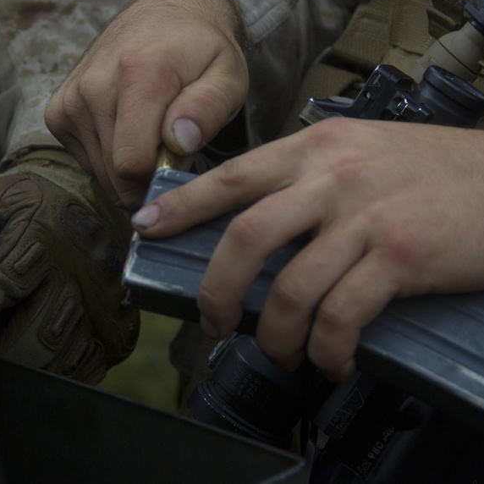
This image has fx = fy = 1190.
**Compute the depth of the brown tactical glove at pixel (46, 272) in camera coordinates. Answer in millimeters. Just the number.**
661

